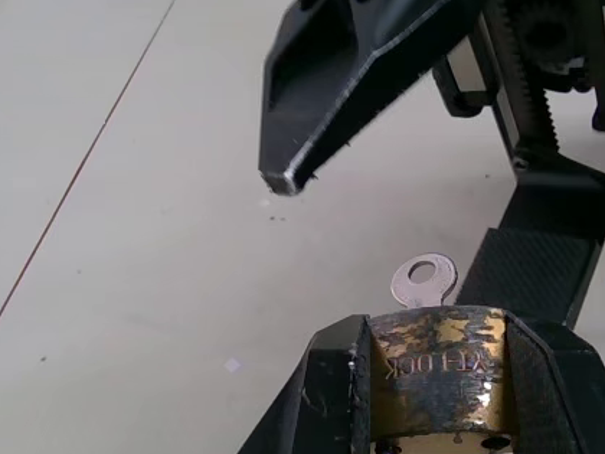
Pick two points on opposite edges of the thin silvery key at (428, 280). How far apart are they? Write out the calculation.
True size: about 1.3 cm
Opposite edges: (392, 280), (455, 280)
Apparent size = 455 - 392 = 63 px
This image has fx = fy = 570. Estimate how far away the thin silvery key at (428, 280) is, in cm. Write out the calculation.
Depth = focal length * true size / apparent size = 570 * 1.3 / 63 = 11.8 cm
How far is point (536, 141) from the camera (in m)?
0.130
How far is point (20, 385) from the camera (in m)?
0.203
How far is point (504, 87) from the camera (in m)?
0.120
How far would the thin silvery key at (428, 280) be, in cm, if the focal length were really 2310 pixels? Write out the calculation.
Depth = focal length * true size / apparent size = 2310 * 1.3 / 63 = 47.7 cm
